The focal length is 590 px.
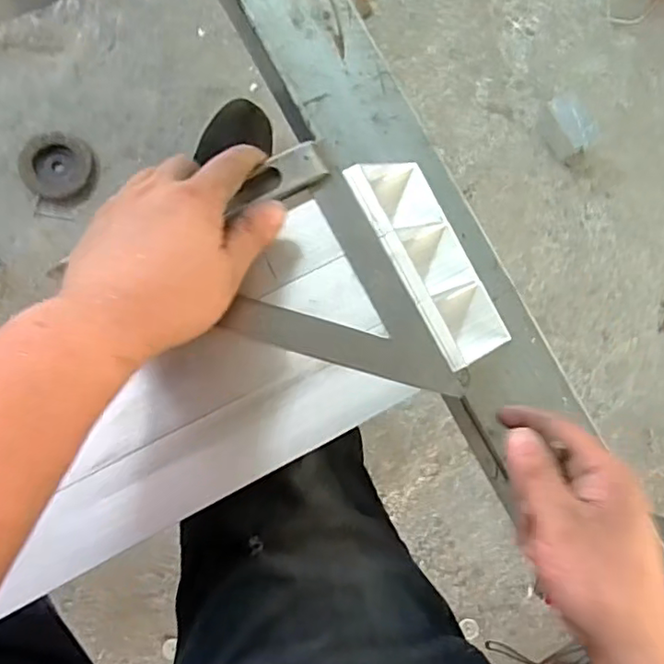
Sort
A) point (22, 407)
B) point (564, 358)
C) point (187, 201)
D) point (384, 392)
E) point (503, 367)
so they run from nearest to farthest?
point (22, 407)
point (187, 201)
point (384, 392)
point (503, 367)
point (564, 358)

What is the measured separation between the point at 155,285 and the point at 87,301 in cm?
3.2

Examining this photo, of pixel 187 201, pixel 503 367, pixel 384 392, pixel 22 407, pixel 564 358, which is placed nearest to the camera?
pixel 22 407

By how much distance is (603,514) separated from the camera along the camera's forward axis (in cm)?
27.3

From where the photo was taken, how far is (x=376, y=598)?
401 millimetres

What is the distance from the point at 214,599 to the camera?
0.400 m

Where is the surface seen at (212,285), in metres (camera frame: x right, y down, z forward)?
(-0.063, -0.025, 0.327)

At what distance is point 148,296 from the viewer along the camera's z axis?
30.8 centimetres

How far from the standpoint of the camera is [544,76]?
89.0cm

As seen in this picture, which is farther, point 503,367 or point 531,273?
point 531,273

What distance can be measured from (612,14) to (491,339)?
0.766 m

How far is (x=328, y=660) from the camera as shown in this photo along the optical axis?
366 mm

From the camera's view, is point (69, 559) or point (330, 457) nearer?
point (69, 559)

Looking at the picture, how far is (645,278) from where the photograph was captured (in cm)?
85.4

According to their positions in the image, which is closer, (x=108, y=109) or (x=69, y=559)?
(x=69, y=559)

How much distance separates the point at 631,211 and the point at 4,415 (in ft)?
2.865

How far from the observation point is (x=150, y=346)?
310mm

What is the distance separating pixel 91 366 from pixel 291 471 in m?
0.173

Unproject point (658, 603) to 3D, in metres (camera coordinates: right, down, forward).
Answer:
(0.160, 0.133, 0.266)

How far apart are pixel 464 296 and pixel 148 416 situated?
233mm

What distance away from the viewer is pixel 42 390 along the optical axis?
10.50 inches

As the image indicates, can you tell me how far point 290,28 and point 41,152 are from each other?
0.572 m

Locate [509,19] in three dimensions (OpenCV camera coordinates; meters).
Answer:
(0.278, -0.484, 0.902)
